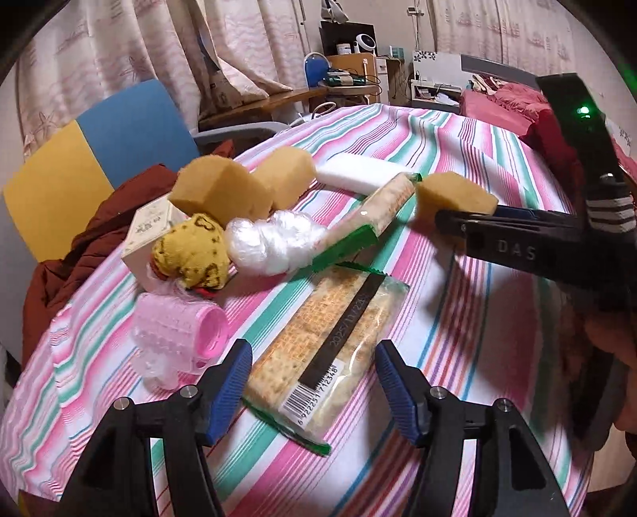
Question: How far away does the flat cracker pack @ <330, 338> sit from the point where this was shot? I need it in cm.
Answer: approximately 11.5cm

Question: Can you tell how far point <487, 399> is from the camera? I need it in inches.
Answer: approximately 3.6in

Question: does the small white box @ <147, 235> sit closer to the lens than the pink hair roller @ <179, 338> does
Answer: no

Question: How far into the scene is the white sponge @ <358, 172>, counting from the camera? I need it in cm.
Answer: approximately 23.0cm

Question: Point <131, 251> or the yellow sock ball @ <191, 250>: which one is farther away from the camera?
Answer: point <131, 251>

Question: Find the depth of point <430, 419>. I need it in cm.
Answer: approximately 6.3cm

